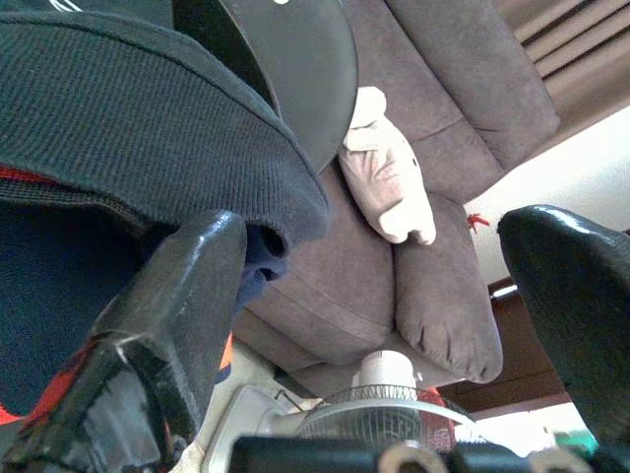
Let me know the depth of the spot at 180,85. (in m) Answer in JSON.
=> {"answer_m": 0.111}
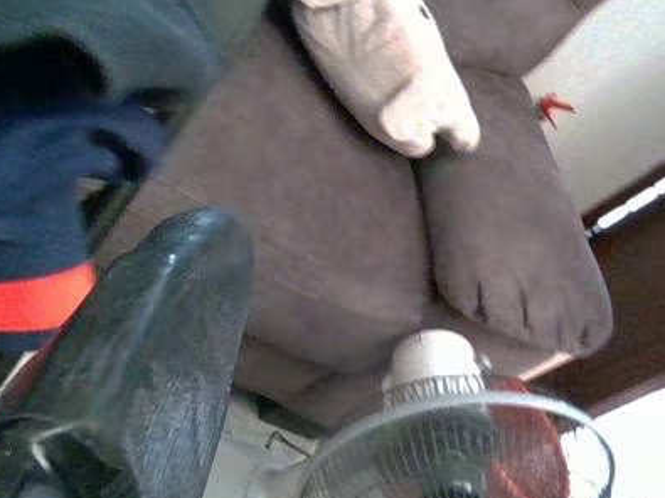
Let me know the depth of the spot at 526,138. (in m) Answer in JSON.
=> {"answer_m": 1.038}
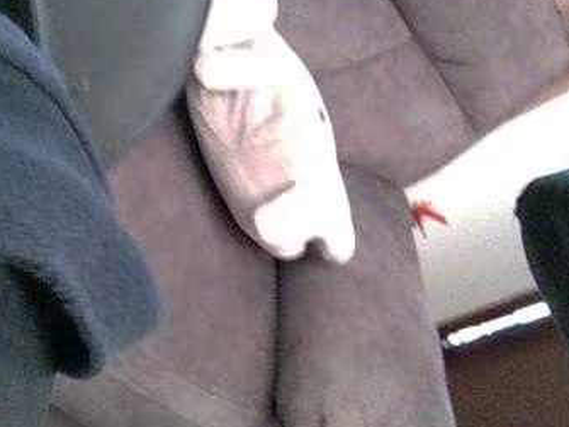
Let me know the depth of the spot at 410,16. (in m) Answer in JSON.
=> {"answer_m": 1.058}
